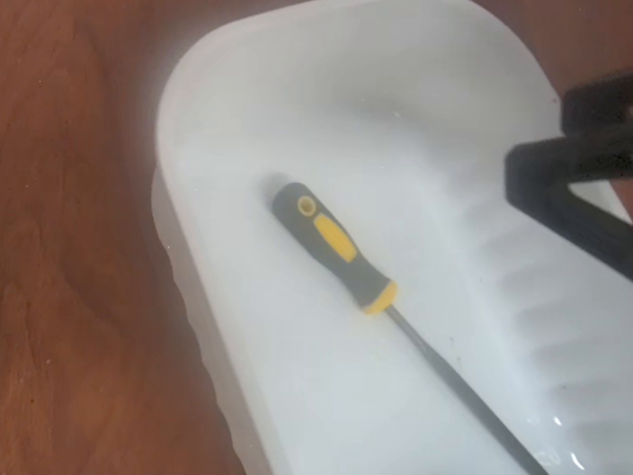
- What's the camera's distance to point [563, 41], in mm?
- about 389 mm
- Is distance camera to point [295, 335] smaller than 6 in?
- no
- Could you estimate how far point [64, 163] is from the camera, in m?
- about 0.240 m
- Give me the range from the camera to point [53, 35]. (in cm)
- about 25.1 cm
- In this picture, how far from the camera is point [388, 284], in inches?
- about 11.4 in
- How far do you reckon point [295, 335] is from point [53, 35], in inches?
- about 6.5 in
